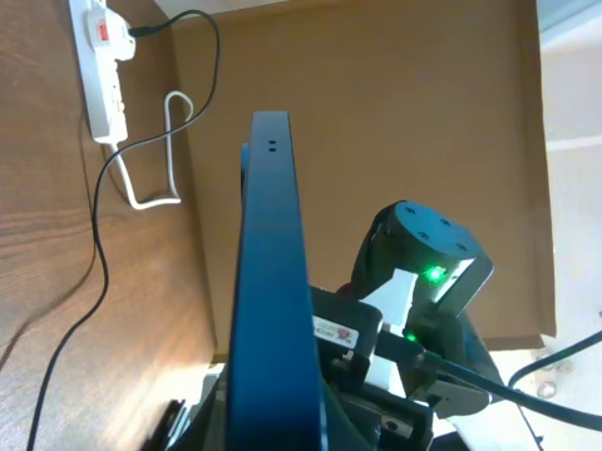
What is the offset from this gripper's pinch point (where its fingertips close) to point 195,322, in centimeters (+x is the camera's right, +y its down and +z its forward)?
(-21.0, 16.5, 72.6)

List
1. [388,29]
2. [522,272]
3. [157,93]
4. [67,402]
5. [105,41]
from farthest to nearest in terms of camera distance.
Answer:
1. [522,272]
2. [388,29]
3. [157,93]
4. [105,41]
5. [67,402]

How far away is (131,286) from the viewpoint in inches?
21.47

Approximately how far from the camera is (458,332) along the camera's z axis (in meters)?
0.296

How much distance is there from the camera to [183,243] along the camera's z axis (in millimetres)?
800

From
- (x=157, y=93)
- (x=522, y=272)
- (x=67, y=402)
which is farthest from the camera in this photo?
(x=522, y=272)

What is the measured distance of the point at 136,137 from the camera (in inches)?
24.35

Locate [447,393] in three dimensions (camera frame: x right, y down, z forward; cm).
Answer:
(9.9, 11.5, 28.4)

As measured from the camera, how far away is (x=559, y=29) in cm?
167.6

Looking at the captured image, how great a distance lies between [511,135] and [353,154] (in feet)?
1.112

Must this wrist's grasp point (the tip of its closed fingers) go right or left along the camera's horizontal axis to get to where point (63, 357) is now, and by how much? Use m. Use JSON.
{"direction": "left", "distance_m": 0.223}

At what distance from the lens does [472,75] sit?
890 millimetres

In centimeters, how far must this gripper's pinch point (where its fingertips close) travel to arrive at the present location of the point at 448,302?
20.4

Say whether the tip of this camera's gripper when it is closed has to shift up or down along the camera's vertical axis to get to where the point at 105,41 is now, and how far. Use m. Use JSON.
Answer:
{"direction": "up", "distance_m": 0.248}

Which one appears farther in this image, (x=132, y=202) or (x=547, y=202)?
(x=547, y=202)

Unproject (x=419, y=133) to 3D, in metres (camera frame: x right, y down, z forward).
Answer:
(0.258, -0.202, 0.907)

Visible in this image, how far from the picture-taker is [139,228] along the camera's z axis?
23.46 inches

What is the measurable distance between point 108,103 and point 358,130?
0.558m

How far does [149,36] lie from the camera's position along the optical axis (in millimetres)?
732

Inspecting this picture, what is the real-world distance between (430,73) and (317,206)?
374 mm

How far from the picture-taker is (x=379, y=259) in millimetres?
255

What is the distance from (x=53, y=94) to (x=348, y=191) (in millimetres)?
633

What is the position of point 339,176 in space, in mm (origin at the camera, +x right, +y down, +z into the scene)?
(84, -111, 920)

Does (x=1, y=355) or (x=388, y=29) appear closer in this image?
(x=1, y=355)

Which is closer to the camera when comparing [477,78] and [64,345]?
[64,345]

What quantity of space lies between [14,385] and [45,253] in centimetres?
11.8

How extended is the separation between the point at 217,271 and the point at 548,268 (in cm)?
74.9
